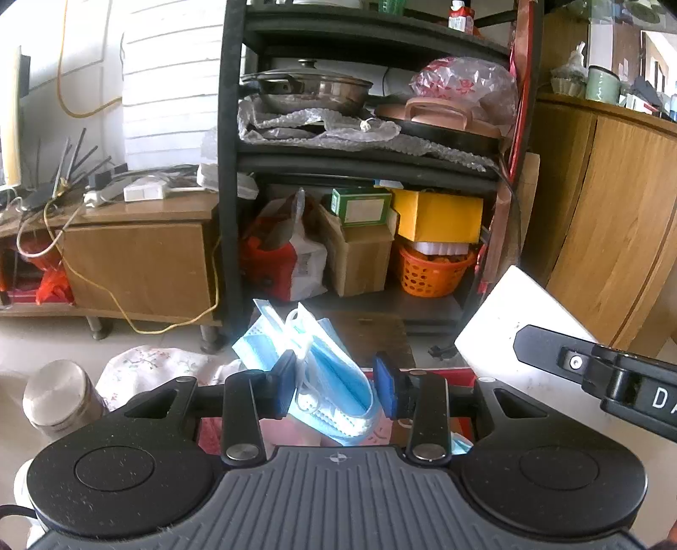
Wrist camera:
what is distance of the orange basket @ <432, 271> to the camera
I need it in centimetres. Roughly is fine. 77
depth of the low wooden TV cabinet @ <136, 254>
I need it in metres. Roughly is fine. 0.57
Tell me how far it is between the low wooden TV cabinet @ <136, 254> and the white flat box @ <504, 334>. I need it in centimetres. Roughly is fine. 67
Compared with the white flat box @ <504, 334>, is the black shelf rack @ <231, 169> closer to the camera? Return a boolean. False
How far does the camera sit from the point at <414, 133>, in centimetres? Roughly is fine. 50
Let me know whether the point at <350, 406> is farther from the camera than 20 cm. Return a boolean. False
